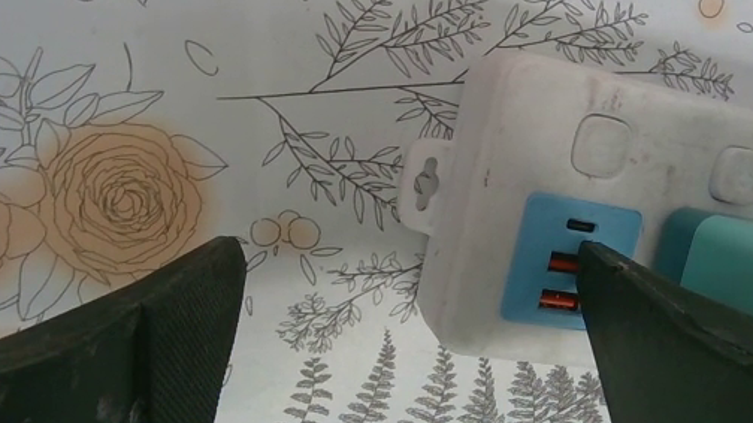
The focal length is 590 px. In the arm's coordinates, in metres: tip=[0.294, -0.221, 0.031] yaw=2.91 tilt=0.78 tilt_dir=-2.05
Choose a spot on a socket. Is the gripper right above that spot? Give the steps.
Socket: pixel (528, 154)
Where the gripper would land: (390, 233)
Error right in the picture ≈ 0.028 m
Error up in the picture ≈ 0.025 m
Picture right, in the arm's axes = (cos(yaw), sin(yaw)) = (cos(2.91), sin(2.91)) = (-0.973, 0.230)
Picture up, in the arm's axes = (-sin(yaw), cos(yaw)) = (-0.230, -0.973)
Move = error right × picture right + error up × picture up = 0.028 × (-0.973, 0.230) + 0.025 × (-0.230, -0.973) = (-0.033, -0.018) m
Target = tip + move = (0.294, -0.221) + (-0.033, -0.018) = (0.261, -0.239) m
Length of the move = √((-0.033)² + (-0.018)²) = 0.038 m
Lined up (within 0.02 m)? 0.038 ≥ 0.02, so no
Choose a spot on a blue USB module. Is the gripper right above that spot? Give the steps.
Blue USB module: pixel (568, 260)
Where the gripper would land: (390, 233)
Error right in the picture ≈ 0.040 m
Error up in the picture ≈ -0.003 m
Picture right, in the arm's axes = (cos(yaw), sin(yaw)) = (cos(2.91), sin(2.91)) = (-0.973, 0.230)
Picture up, in the arm's axes = (-sin(yaw), cos(yaw)) = (-0.230, -0.973)
Move = error right × picture right + error up × picture up = 0.040 × (-0.973, 0.230) + (-0.003) × (-0.230, -0.973) = (-0.038, 0.012) m
Target = tip + move = (0.294, -0.221) + (-0.038, 0.012) = (0.256, -0.209) m
Length of the move = √((-0.038)² + 0.012²) = 0.040 m
Lined up (within 0.02 m)? 0.040 ≥ 0.02, so no
